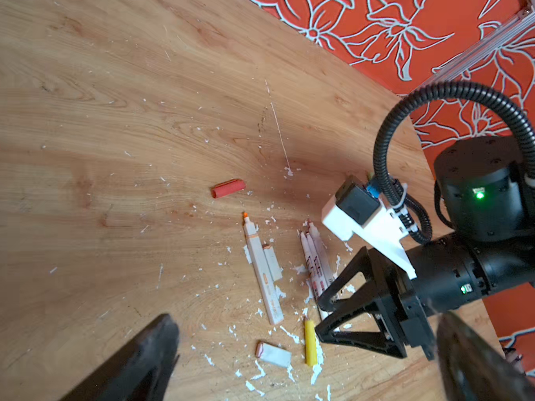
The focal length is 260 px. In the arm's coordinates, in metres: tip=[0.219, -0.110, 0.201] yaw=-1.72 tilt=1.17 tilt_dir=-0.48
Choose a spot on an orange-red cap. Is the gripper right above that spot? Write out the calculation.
Orange-red cap: at (228, 187)
Where the gripper would land: (158, 352)
Gap right in the picture ≈ 0.032 m
Gap up in the picture ≈ 0.156 m
Picture right, in the arm's axes = (cos(yaw), sin(yaw)) = (cos(-1.72), sin(-1.72)) = (-0.149, -0.989)
Picture up, in the arm's axes = (-sin(yaw), cos(yaw)) = (0.989, -0.149)
Move = gap right · picture right + gap up · picture up = 0.032 · (-0.149, -0.989) + 0.156 · (0.989, -0.149) = (0.150, -0.055) m
New position = tip + move = (0.219, -0.110) + (0.150, -0.055) = (0.369, -0.165) m
Distance to move = √(0.150² + (-0.055)²) = 0.160 m
Lined up (within 0.02 m)? 0.160 ≥ 0.02, so no
